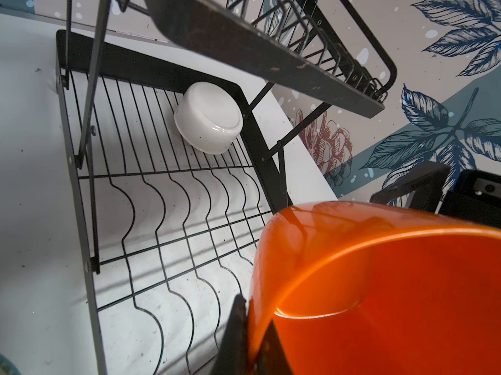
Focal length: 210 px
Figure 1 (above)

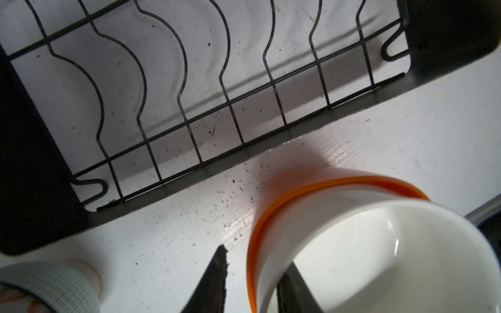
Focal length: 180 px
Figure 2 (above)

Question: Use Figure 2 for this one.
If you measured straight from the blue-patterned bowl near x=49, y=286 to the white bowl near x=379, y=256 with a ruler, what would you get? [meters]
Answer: The distance separating the blue-patterned bowl near x=49, y=286 and the white bowl near x=379, y=256 is roughly 0.238 metres.

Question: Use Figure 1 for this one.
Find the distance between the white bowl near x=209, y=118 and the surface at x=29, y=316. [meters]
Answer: The vector from the white bowl near x=209, y=118 to the surface at x=29, y=316 has a length of 0.270 metres.

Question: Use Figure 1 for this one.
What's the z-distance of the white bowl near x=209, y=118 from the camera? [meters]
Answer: Looking through the camera, the white bowl near x=209, y=118 is about 0.310 metres away.

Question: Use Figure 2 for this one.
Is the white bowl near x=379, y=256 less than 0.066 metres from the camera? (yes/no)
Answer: no

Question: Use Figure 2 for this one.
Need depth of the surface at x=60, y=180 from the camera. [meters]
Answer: From where the picture was taken, the surface at x=60, y=180 is about 0.133 metres away.

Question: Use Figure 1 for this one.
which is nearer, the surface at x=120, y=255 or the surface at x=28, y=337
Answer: Looking at the surface at x=120, y=255 and the surface at x=28, y=337, what sits nearer the lens is the surface at x=28, y=337.

